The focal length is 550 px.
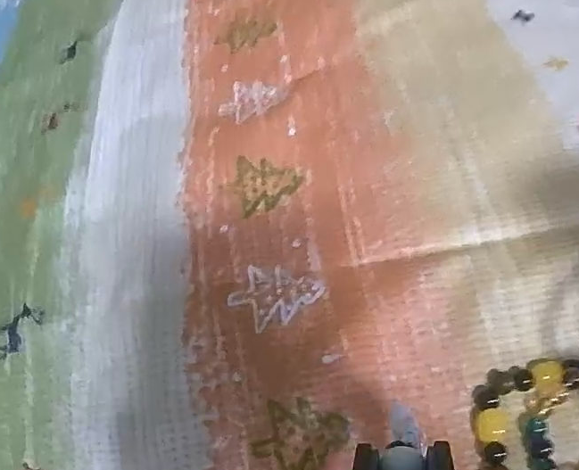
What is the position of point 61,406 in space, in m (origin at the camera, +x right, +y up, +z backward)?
(-0.110, -0.074, -0.233)

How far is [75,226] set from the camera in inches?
11.52

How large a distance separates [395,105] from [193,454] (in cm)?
21.5

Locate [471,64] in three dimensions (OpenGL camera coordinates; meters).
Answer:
(0.108, 0.110, -0.320)

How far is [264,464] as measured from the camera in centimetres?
20.4

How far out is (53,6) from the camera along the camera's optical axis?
17.87 inches

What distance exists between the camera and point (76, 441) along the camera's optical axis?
0.22 m

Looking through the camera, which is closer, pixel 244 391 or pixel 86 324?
pixel 244 391

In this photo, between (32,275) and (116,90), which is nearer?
(32,275)

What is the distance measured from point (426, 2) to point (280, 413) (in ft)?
0.98

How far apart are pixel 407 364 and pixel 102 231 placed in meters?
0.17

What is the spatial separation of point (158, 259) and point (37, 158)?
139mm

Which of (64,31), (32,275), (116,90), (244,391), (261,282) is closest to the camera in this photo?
(244,391)

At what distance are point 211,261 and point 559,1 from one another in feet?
1.04

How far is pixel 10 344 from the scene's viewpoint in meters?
0.26

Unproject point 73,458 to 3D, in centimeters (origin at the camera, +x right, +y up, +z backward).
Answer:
(-10.1, -9.4, -21.8)

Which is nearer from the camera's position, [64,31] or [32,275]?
[32,275]

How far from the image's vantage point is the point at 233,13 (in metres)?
0.38

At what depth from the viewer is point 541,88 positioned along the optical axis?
0.988 ft

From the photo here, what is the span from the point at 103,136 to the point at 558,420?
0.981 ft

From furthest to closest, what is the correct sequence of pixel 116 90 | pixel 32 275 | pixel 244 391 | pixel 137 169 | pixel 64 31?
pixel 64 31
pixel 116 90
pixel 137 169
pixel 32 275
pixel 244 391

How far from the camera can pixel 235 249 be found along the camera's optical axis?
0.869ft

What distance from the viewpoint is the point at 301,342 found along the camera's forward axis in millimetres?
232
